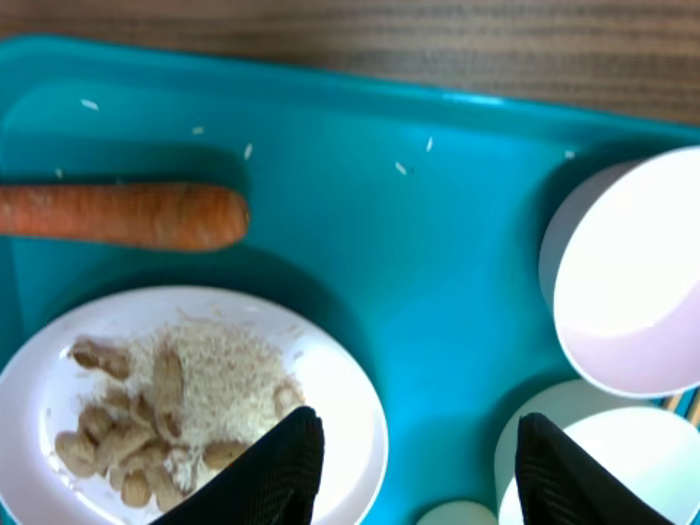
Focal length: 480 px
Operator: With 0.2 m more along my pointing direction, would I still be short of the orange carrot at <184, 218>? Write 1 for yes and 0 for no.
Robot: 0
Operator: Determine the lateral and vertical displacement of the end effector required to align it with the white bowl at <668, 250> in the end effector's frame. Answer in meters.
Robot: It's 0.134 m right and 0.033 m down.
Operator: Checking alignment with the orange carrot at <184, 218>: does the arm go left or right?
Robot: Confirmed: left.
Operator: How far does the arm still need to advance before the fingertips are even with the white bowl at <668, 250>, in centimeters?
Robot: The white bowl at <668, 250>: 16.1 cm.
